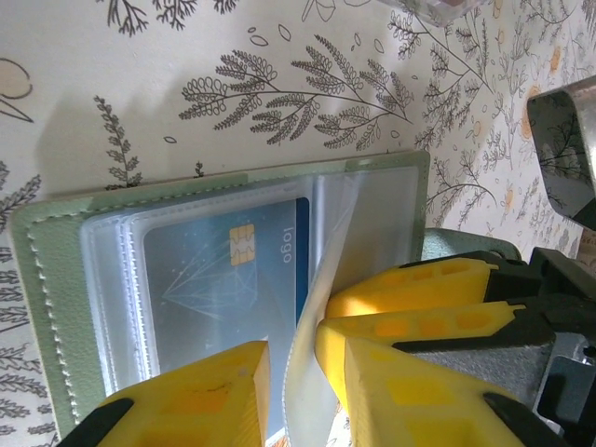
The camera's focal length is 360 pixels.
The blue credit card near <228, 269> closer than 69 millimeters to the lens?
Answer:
no
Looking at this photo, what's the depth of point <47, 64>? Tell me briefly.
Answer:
Approximately 73 millimeters.
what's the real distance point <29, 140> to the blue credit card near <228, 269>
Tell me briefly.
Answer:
roughly 54 millimeters
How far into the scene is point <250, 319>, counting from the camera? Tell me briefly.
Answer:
About 110 millimeters from the camera.
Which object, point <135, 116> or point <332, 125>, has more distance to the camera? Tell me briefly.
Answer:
My answer is point <332, 125>.
